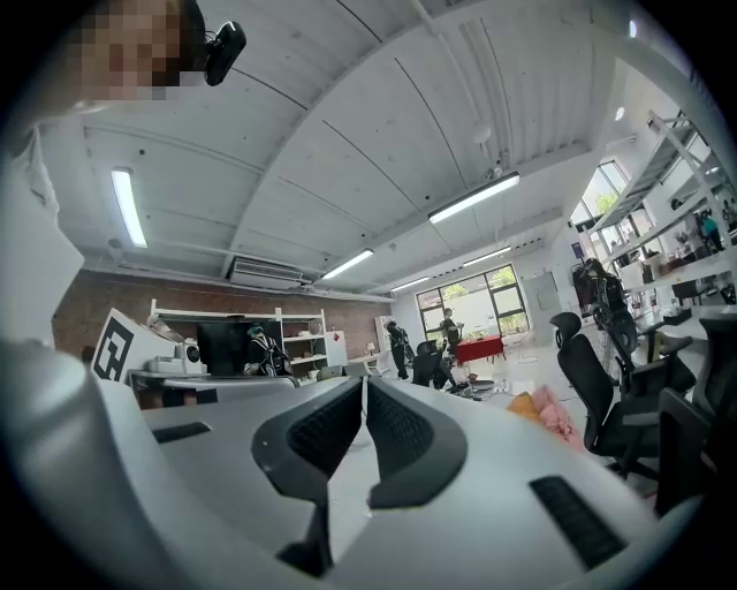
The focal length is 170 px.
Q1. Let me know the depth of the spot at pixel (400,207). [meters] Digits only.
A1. 2.299

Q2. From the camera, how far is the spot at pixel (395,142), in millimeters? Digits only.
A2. 1334

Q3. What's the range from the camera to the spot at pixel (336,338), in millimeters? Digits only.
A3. 3809

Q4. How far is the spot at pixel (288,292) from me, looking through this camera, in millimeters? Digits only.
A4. 3724

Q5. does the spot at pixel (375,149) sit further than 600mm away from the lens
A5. Yes.

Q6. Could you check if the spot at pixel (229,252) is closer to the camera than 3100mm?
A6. Yes.

